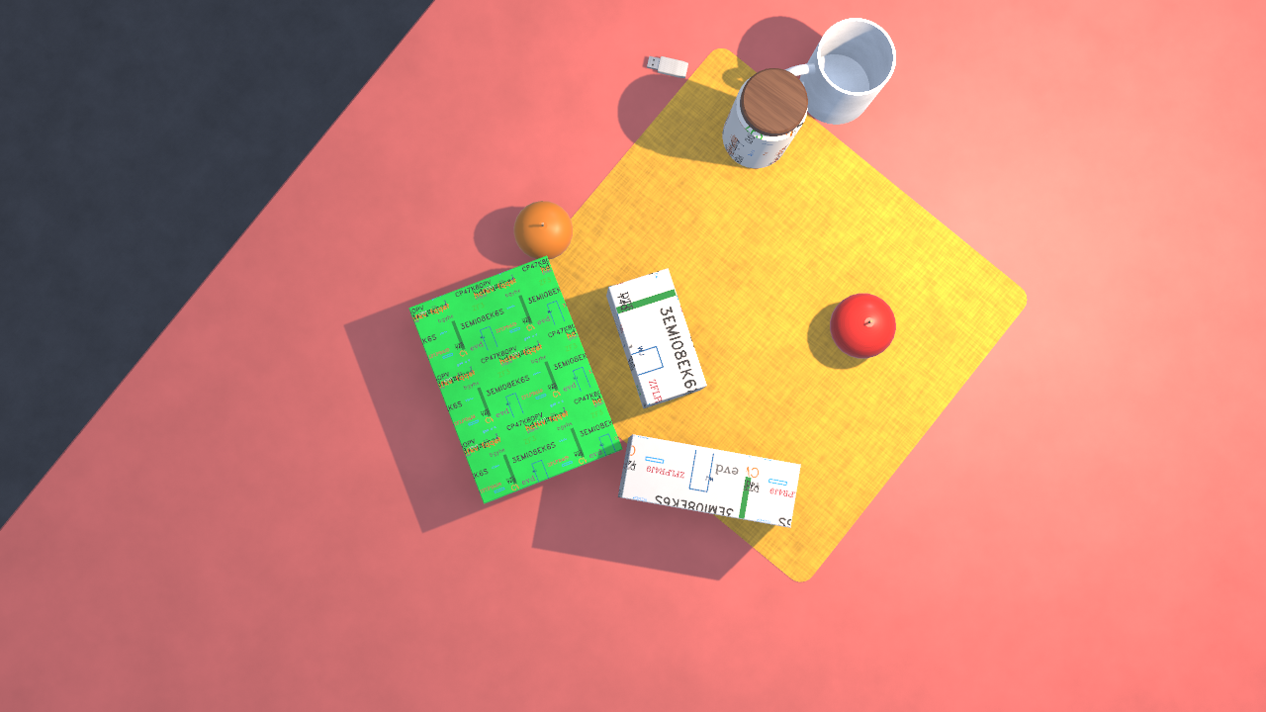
Query: How far is the box at 515,379 from the jar at 765,118?
Result: 1.2 ft
Query: Please report the distance between the lens and the jar at 765,118.
Result: 4.3 ft
Query: Give the depth of the USB stick at 668,66 relative to the camera.
Result: 4.8 ft
Query: Tell me the distance from the viewpoint to the box at 515,379.
Result: 4.5 ft
Query: How much distance separates the camera from the spot at pixel 1210,108?
Result: 4.9 ft
Query: Next, the distance between the USB stick at 668,66 and the spot at pixel 592,38.
Result: 0.3 ft
Query: Say the depth of the spot at pixel 955,95.
Result: 4.8 ft
Query: So how far away from us is the spot at pixel 560,652 in this picture?
Result: 4.6 ft
